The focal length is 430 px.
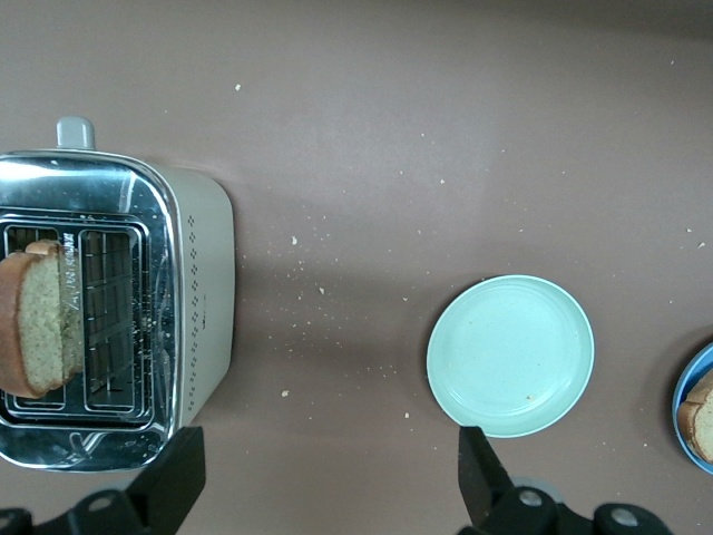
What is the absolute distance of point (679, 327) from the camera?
529 mm

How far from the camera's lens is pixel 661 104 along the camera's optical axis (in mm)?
486

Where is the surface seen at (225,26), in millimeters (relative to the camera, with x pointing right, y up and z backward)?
(-144, 264, -459)

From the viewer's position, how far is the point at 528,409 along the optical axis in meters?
0.532

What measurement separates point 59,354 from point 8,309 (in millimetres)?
60

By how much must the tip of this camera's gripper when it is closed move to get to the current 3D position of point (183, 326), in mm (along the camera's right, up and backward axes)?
(-126, 21, -168)

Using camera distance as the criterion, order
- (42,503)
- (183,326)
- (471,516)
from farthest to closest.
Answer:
(42,503) > (183,326) > (471,516)

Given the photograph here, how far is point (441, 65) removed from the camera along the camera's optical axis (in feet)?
1.552

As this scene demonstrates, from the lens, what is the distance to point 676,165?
0.498 m

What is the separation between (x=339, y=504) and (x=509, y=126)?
0.506m

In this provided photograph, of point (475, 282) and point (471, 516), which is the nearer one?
point (471, 516)

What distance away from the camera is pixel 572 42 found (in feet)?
1.554

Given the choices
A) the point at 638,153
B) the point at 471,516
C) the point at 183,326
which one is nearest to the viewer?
the point at 471,516

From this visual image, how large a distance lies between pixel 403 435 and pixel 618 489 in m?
0.297

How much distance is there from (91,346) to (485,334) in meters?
0.403

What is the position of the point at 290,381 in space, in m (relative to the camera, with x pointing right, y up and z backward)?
(-0.085, -0.132, -0.522)

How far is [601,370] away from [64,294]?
1.876 ft

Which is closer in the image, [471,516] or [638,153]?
[471,516]

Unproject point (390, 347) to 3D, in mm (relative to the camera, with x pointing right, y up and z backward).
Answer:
(36, -90, -520)

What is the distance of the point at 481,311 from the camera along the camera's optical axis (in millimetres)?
512

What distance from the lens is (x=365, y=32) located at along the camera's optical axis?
0.465 meters

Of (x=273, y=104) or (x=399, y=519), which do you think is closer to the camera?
(x=273, y=104)

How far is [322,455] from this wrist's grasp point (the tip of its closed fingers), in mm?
411

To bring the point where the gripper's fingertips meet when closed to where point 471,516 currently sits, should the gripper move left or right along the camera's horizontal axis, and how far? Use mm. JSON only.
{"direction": "right", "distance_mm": 44}

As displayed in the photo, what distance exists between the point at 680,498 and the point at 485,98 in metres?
0.573

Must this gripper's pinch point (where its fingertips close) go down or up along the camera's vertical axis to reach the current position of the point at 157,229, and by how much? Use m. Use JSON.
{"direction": "up", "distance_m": 0.093}

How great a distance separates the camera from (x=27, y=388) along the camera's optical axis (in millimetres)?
283
